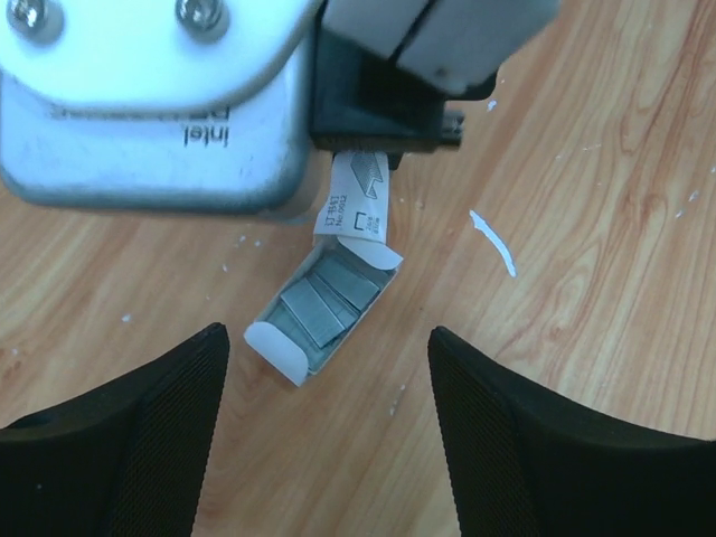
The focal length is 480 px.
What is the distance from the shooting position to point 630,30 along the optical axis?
0.247 metres

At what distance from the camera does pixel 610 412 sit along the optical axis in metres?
0.181

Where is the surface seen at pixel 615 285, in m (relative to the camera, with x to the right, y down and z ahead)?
(0.103, 0.007, 0.199)

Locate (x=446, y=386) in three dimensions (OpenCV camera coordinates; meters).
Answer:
(0.020, 0.027, 0.111)

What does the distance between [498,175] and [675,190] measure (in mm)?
73

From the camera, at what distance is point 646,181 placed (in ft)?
0.707

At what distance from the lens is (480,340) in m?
0.193

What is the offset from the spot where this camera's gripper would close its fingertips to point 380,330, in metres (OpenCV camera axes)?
(0.019, 0.005, 0.048)

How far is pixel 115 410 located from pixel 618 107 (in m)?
0.242

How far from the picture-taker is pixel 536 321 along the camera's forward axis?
0.195 m

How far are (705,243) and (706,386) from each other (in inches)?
2.32

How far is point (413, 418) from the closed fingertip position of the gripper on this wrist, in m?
0.059

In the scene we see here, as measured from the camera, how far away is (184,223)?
21.9cm

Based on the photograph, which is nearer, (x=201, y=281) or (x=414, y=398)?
(x=414, y=398)

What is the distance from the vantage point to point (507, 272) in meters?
0.203

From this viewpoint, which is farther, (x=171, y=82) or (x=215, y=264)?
(x=215, y=264)

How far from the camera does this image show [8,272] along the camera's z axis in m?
0.215

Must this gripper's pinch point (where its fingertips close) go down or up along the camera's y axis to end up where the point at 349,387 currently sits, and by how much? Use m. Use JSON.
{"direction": "down", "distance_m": 0.027}

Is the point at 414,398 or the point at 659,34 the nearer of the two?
the point at 414,398

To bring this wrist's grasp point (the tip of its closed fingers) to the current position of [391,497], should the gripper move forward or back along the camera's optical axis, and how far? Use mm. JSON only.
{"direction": "forward", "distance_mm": 24}

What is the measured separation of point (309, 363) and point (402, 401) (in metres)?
0.039

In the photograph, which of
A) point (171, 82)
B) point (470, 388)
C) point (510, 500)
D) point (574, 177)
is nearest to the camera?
point (171, 82)

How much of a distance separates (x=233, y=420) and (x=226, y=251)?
0.240 feet

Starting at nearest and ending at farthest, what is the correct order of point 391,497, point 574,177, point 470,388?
point 470,388 < point 391,497 < point 574,177

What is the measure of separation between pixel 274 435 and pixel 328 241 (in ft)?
0.257

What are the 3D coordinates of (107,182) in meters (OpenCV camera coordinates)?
(-0.028, -0.010, 0.053)

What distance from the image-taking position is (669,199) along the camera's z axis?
0.694 ft
